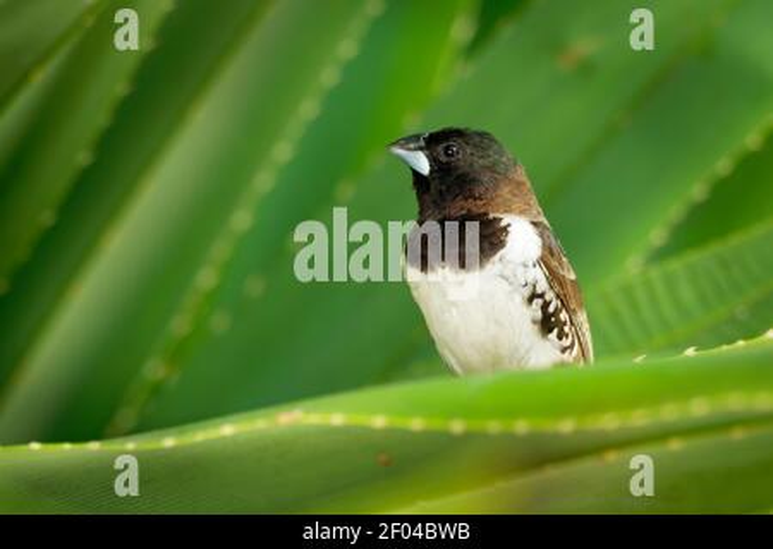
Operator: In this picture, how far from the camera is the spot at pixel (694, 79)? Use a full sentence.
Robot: The camera depth at the spot at pixel (694, 79) is 332 mm.
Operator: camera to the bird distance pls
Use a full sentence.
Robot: Along the camera's viewing axis, the bird is 396 mm out.
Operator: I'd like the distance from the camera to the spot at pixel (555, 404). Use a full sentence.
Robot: The camera depth at the spot at pixel (555, 404) is 229 mm.
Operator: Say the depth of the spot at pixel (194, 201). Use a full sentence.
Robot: Along the camera's viewing axis, the spot at pixel (194, 201) is 316 mm out.
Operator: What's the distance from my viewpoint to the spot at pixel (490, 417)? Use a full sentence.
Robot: The spot at pixel (490, 417) lies at roughly 232 mm from the camera.
